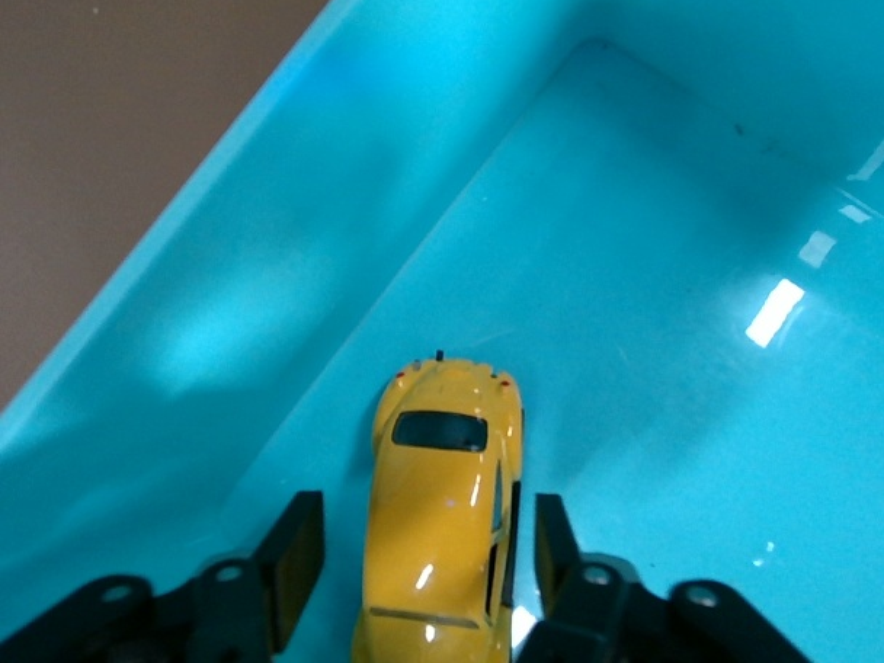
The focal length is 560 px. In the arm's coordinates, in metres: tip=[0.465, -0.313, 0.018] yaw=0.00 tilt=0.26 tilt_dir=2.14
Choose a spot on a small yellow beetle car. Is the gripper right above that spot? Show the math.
Small yellow beetle car: pixel (439, 518)
Spot straight below the gripper: (431, 521)
Error right in the image ≈ 0.006 m
Error up in the image ≈ 0.005 m
Image right, in the arm's axes = (cos(yaw), sin(yaw)) = (cos(0.00), sin(0.00)) = (1.000, 0.000)
Image up, in the arm's axes = (-sin(yaw), cos(yaw)) = (0.000, 1.000)
Move = error right * image right + error up * image up = 0.006 * (1.000, 0.000) + 0.005 * (0.000, 1.000) = (0.006, 0.005) m
Goal = tip + move = (0.465, -0.313) + (0.006, 0.005) = (0.471, -0.308) m
Distance to move = sqrt(0.006^2 + 0.005^2) = 0.008 m
Lined up (within 0.02 m)? 0.008 < 0.02, so yes
